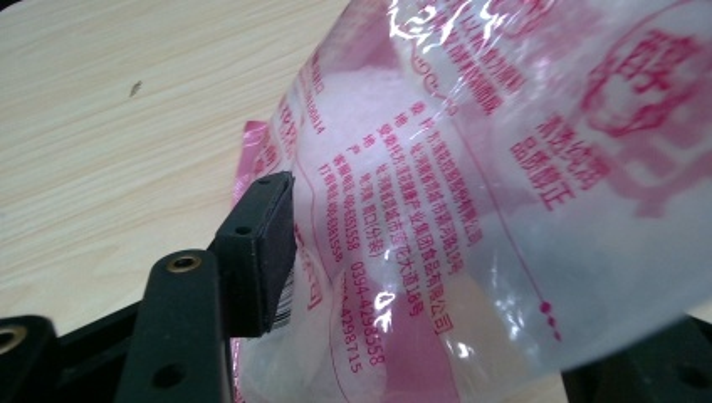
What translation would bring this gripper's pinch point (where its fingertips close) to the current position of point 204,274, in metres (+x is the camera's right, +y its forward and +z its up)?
(-0.039, -0.042, -0.012)

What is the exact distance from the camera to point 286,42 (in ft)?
0.827

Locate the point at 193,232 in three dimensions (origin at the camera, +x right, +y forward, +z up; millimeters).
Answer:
(-76, 170, -14)

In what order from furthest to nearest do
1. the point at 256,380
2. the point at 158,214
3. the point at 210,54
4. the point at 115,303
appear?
the point at 210,54 > the point at 158,214 > the point at 115,303 > the point at 256,380

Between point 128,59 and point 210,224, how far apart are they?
175 mm

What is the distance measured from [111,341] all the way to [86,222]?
0.144 metres

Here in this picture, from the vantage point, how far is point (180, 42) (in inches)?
10.56

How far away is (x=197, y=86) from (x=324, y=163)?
0.171m

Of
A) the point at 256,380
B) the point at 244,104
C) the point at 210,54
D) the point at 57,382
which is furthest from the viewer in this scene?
the point at 210,54

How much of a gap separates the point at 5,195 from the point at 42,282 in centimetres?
7.2

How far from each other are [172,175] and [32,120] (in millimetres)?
126

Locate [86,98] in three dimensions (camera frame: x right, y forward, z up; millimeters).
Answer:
(-180, 241, 69)

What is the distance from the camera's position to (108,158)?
20.6cm

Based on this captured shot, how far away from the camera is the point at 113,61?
0.868 feet

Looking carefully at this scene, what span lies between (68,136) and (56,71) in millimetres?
84

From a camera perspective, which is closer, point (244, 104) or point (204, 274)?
point (204, 274)

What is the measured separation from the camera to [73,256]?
171 mm

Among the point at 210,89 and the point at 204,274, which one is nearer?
the point at 204,274

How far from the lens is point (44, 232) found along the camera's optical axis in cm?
18.1

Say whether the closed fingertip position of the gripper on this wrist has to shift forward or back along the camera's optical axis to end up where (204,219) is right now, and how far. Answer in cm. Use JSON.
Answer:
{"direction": "forward", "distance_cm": 6.3}

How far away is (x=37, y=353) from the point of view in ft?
0.183

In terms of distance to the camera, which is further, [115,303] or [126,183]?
[126,183]

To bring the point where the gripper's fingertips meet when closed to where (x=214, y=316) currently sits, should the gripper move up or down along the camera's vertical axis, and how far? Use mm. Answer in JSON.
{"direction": "down", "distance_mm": 17}

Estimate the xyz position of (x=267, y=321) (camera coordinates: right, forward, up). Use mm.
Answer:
(-19, 80, -26)

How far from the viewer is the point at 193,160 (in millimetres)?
197

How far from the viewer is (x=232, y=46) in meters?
0.257

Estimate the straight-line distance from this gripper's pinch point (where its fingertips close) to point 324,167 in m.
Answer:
0.023
